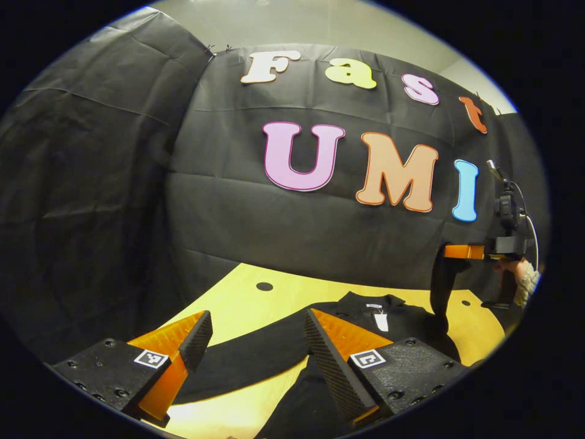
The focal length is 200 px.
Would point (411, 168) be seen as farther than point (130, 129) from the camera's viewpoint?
Yes

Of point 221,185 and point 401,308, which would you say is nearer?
point 401,308

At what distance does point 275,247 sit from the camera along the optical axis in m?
0.71

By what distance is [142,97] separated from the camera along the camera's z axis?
0.41 m

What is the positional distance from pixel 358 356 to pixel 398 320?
1.710 ft

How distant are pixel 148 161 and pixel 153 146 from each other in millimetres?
77

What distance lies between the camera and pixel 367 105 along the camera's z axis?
63.8 centimetres

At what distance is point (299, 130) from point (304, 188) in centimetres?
26.3

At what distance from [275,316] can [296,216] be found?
406mm

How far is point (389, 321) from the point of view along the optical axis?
42.9 cm

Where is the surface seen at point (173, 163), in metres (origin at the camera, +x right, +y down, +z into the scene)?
(-0.517, -0.292, 0.704)

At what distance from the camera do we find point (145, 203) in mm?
579

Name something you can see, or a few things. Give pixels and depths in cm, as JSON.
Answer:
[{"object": "bench", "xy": [247, 298], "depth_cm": 46.7}, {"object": "garment", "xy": [357, 317], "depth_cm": 44.5}]

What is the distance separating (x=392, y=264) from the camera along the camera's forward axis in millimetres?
686

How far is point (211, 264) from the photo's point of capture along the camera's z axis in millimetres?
717

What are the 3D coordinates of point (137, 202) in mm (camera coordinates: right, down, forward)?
(-558, -74, 535)

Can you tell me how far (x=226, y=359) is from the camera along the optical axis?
0.24 meters

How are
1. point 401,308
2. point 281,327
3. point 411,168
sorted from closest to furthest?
point 281,327 < point 401,308 < point 411,168
